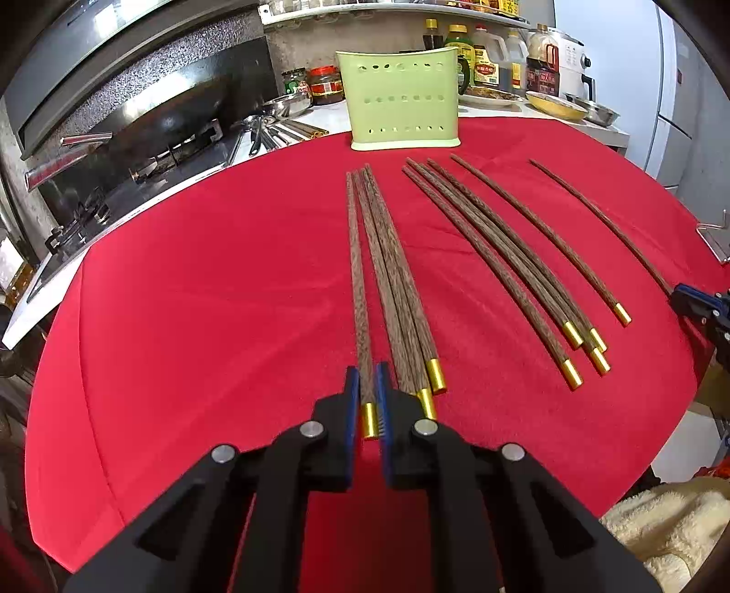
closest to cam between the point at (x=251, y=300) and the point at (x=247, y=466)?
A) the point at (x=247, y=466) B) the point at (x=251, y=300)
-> A
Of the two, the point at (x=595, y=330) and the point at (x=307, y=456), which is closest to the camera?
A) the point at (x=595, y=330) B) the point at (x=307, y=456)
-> B
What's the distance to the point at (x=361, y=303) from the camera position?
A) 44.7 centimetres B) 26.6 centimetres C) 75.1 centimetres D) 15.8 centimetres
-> D
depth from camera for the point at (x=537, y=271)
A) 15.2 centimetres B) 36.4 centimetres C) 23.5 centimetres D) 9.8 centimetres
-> A
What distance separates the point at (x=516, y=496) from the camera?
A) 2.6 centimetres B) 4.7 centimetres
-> B
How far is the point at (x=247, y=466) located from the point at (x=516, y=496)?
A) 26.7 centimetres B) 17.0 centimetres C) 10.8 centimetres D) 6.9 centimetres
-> D
